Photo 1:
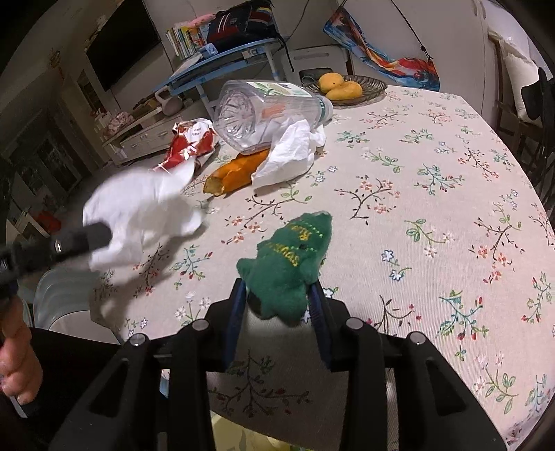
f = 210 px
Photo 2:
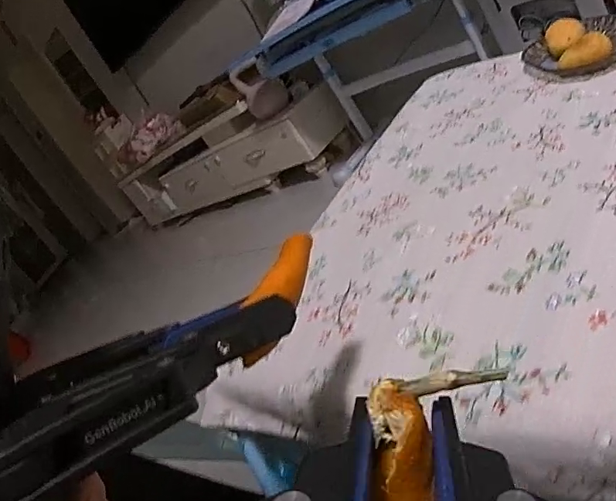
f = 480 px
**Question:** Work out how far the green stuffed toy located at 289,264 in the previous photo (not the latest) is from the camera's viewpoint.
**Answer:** 4.2in

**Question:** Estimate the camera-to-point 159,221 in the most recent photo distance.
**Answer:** 113.1in

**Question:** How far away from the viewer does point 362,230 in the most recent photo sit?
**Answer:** 15.5in

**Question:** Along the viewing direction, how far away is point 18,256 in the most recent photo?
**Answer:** 182.7in

